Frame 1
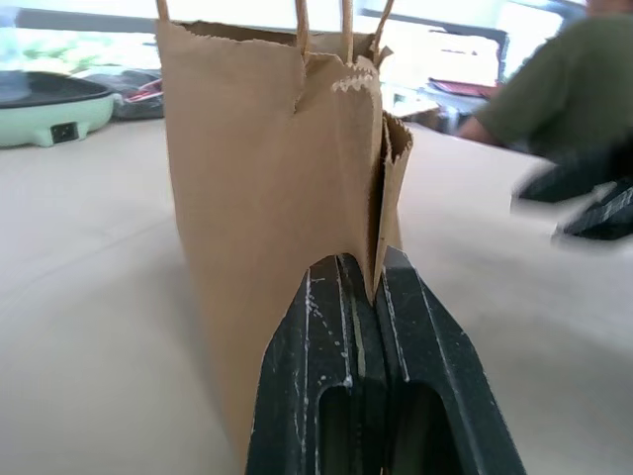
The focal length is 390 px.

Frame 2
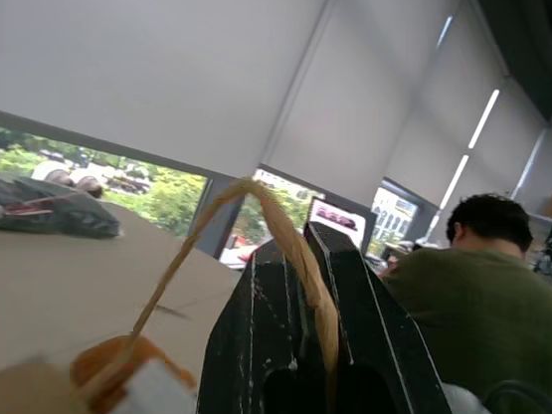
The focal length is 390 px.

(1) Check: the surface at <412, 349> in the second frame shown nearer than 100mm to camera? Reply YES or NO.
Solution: YES
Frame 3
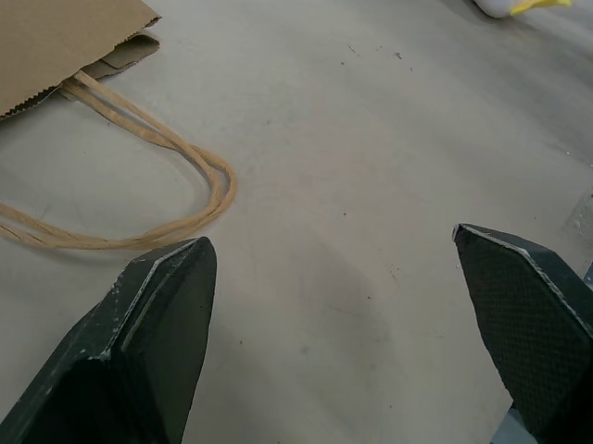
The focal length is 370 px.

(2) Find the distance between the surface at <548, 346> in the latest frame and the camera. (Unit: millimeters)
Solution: 63mm
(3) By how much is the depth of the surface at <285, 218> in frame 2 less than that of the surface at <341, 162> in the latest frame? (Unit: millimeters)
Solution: 93mm
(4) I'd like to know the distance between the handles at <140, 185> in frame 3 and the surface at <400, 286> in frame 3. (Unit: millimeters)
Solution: 104mm
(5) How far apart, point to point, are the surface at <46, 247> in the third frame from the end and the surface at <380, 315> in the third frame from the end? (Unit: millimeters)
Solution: 255mm
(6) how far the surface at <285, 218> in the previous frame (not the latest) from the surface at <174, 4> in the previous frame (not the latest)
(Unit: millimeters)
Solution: 1030mm
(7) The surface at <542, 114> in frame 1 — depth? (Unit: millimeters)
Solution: 833mm
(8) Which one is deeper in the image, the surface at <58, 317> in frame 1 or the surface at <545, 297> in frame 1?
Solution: The surface at <545, 297> in frame 1
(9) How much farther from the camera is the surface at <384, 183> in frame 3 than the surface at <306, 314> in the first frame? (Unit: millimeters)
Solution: 103mm
